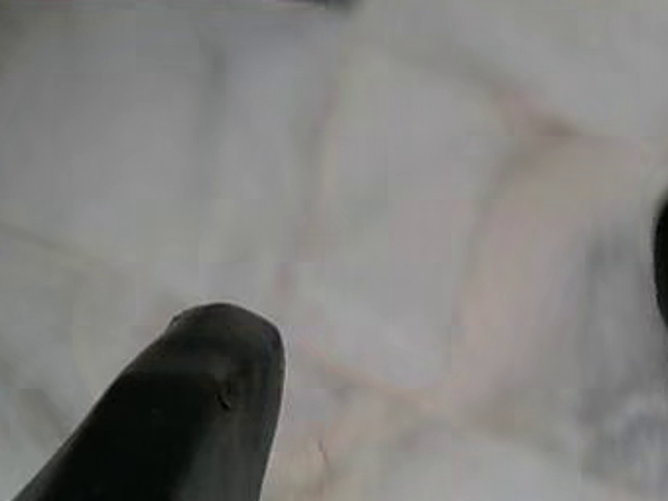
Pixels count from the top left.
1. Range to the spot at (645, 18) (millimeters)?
Estimated at 585 millimeters.
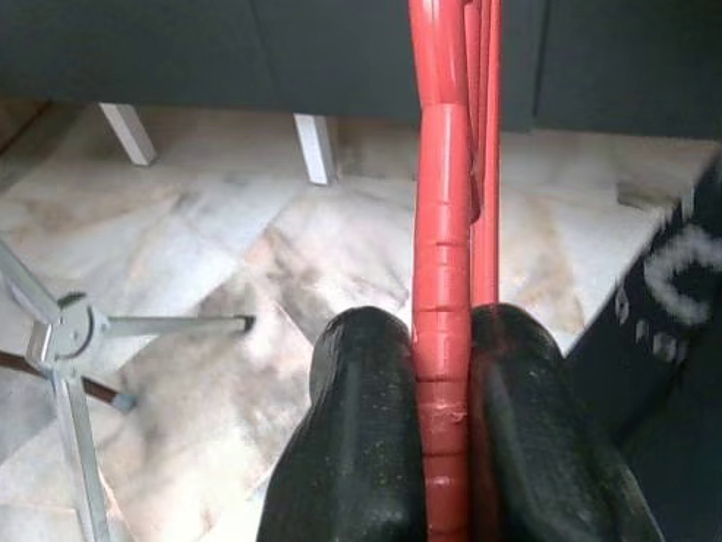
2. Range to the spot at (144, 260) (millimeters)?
Estimated at 1078 millimeters.
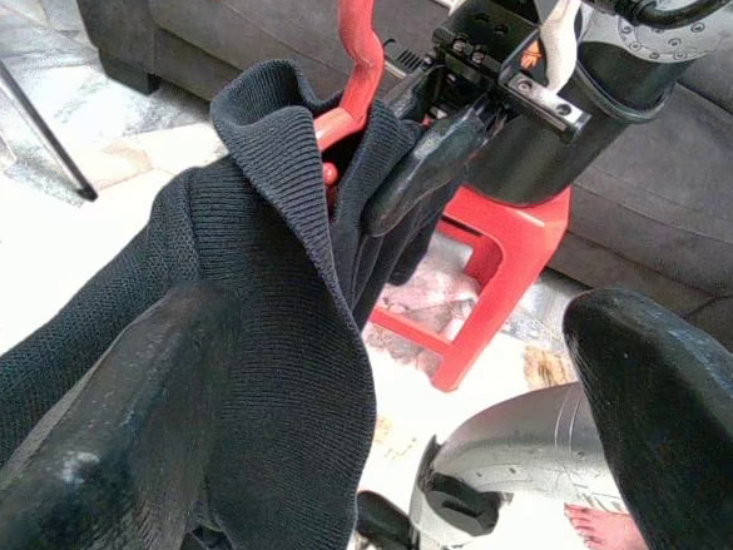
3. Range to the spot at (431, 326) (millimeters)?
Estimated at 1078 millimeters.
